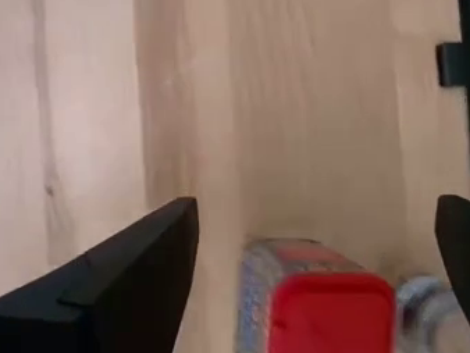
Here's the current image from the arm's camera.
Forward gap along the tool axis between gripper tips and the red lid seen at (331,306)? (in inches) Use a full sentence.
Looking down the gripper's axis, the fingertips are behind the red lid seen at (331,306) by 1.2 inches.
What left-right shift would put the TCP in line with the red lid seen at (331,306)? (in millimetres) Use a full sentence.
Taken left-right from the claw, the red lid seen at (331,306) is located 12 millimetres to the right.
